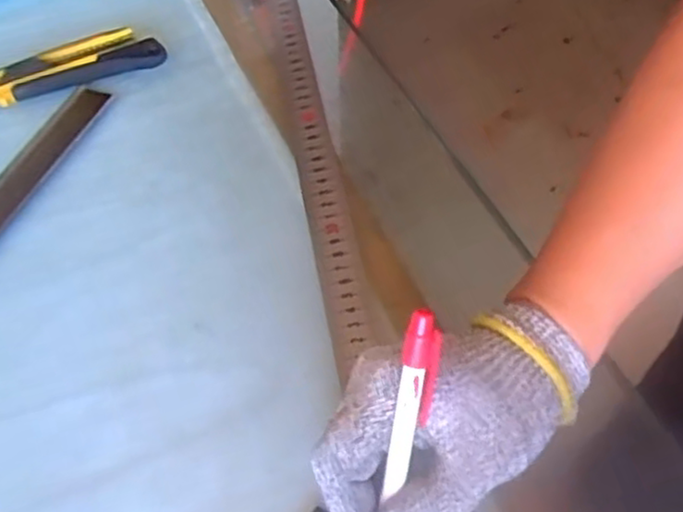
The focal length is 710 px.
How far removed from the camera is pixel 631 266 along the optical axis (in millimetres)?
321

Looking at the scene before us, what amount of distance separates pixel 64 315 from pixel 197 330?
84 mm

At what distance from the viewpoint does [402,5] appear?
1809mm

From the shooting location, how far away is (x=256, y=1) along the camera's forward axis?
94.6cm

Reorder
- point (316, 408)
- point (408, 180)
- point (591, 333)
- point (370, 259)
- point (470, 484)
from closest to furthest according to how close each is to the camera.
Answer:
point (470, 484) → point (591, 333) → point (316, 408) → point (370, 259) → point (408, 180)

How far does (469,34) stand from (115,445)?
1625 millimetres

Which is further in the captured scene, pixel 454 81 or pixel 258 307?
pixel 454 81

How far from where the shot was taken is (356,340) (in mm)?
395

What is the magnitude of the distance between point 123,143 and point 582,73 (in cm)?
145.2

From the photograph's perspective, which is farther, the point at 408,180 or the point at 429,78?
the point at 429,78

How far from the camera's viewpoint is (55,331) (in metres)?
0.418

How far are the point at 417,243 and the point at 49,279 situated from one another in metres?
0.750

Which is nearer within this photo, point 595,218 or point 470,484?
point 470,484

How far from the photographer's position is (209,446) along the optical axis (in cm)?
37.8

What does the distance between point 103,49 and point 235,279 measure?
228 mm

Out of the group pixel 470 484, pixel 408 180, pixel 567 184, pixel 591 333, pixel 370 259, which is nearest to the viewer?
pixel 470 484

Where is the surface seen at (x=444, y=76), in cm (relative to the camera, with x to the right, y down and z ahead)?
(24.8, -43.6, 172.1)

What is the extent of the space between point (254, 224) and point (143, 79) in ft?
0.550

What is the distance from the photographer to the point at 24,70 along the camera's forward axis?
0.524 m

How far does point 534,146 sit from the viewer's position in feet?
5.211

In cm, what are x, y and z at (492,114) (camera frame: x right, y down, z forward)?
(35.0, -33.0, 165.2)

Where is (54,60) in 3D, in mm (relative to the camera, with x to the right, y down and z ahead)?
(-215, -146, 523)

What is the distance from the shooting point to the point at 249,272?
0.431m
